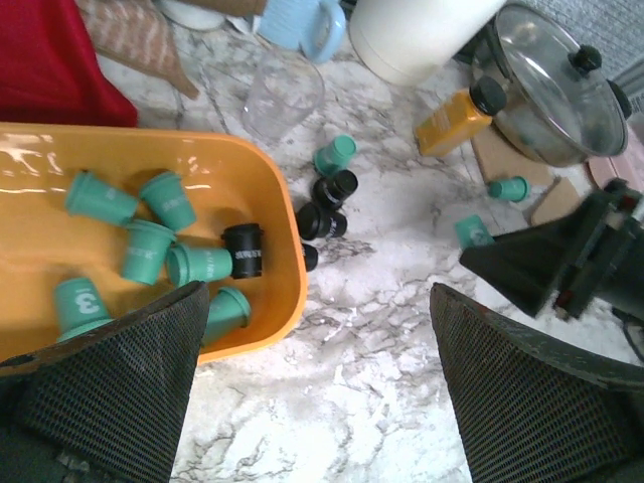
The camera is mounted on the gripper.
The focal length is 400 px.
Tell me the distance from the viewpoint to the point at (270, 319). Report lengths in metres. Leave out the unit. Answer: 0.302
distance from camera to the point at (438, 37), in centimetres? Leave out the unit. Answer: 44.2
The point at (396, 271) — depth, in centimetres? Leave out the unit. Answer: 42.0
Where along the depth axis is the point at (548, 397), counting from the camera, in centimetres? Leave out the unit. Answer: 7.3
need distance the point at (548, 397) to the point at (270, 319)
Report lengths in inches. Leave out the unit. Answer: 9.6
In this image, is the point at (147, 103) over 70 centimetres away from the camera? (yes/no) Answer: No
